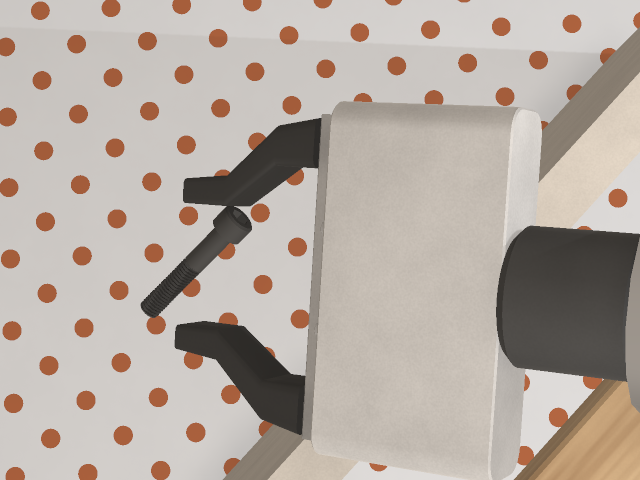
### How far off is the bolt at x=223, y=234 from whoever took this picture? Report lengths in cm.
45.3 centimetres.

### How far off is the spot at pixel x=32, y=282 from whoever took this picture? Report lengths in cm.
129.3 centimetres.

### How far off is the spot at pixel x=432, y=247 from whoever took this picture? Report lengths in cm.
40.7 centimetres.

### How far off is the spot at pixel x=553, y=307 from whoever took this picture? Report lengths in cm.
38.2 centimetres.

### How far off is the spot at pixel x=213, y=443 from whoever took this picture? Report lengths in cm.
128.0 centimetres.

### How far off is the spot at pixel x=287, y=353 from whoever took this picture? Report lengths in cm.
128.7 centimetres.

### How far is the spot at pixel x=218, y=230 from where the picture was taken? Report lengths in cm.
45.3 centimetres.

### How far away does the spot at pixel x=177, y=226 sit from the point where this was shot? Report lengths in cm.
129.8 centimetres.

